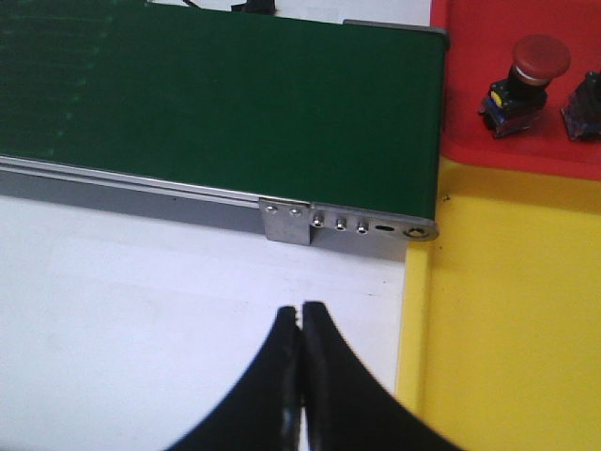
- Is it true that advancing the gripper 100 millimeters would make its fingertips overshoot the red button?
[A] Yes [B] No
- B
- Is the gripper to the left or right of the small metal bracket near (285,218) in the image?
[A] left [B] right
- B
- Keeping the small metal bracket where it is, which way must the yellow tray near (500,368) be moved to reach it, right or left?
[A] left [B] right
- A
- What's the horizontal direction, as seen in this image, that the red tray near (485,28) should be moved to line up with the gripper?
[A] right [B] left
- B
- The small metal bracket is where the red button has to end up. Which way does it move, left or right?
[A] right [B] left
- B
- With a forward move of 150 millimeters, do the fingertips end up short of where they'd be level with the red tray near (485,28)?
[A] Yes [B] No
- A
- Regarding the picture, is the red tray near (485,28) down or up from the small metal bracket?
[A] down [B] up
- B
